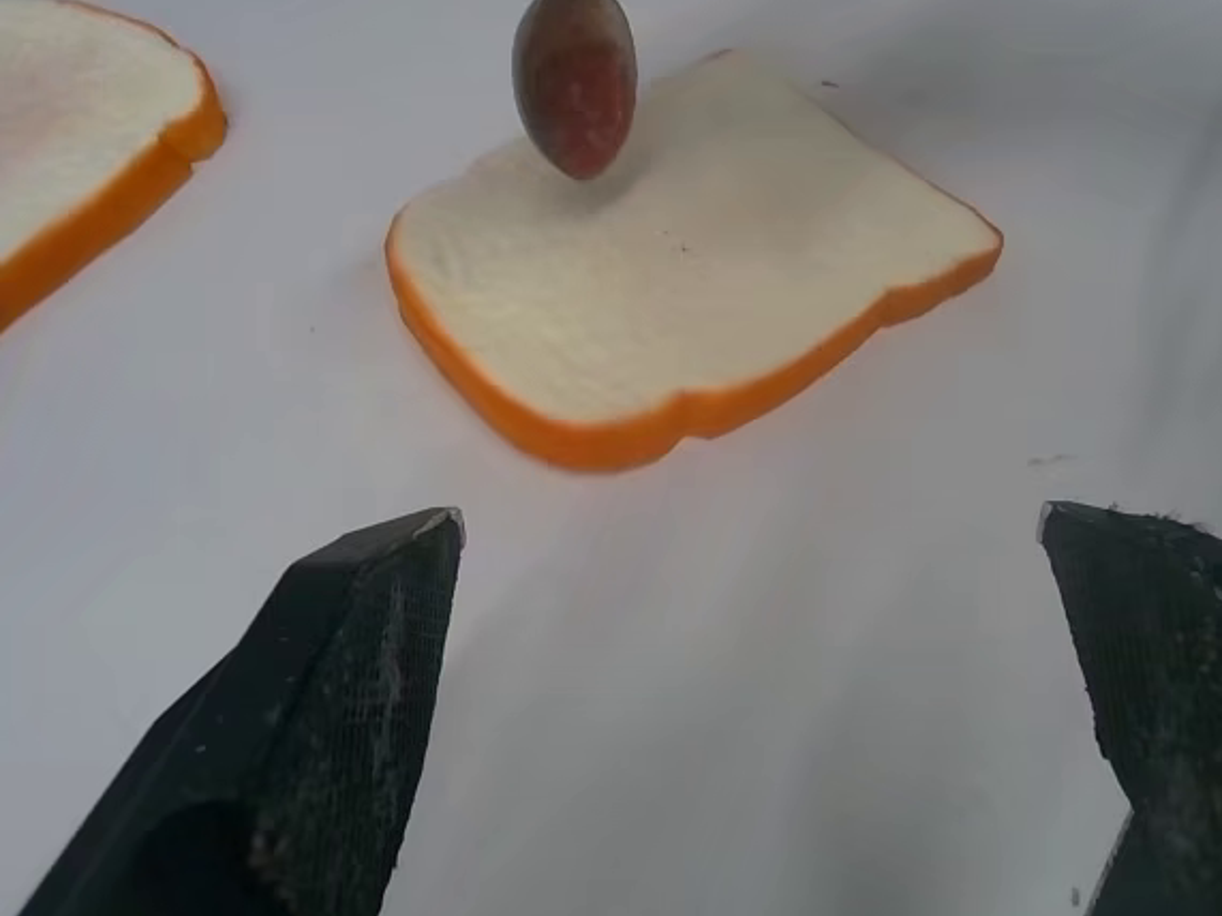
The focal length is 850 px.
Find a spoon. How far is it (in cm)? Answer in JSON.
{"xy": [572, 75], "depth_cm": 17.1}
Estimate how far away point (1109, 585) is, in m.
0.088
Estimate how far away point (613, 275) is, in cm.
20.0
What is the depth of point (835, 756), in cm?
14.4
